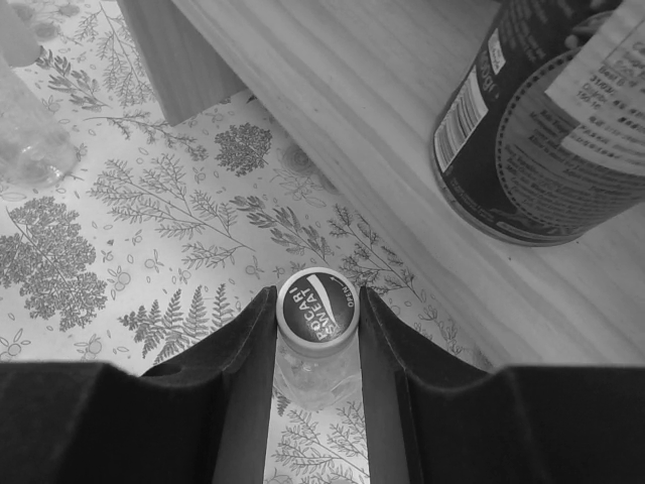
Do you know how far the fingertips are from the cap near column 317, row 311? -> 0.022 metres
